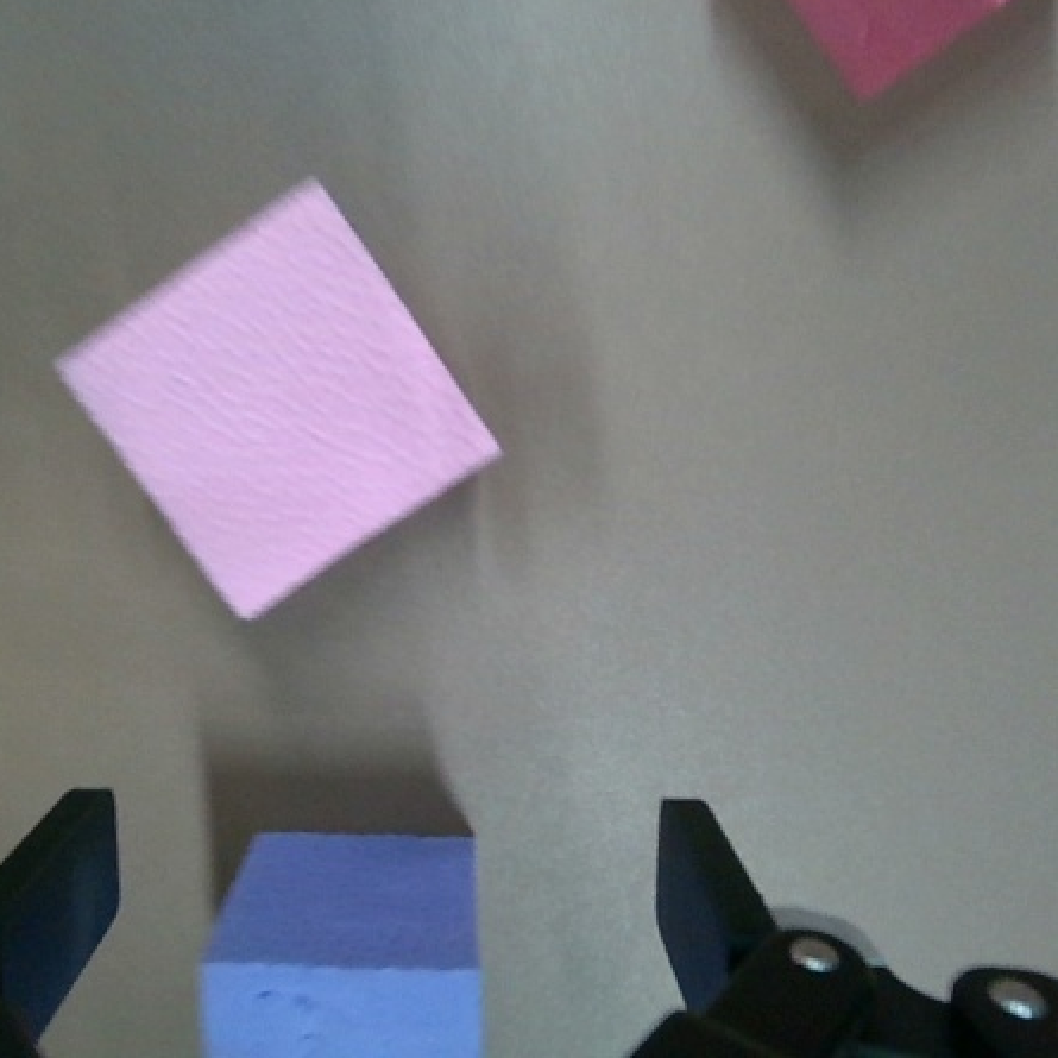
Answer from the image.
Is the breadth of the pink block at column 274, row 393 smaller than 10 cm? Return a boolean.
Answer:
True
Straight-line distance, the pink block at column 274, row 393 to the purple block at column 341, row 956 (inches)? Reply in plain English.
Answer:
The straight-line distance between the pink block at column 274, row 393 and the purple block at column 341, row 956 is 4.7 in.
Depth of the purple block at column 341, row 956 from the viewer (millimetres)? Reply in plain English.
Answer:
The distance between the lens and the purple block at column 341, row 956 is 196 mm.
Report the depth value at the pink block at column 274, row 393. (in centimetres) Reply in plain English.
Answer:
From the viewpoint of this photo, the pink block at column 274, row 393 is 17.0 cm away.
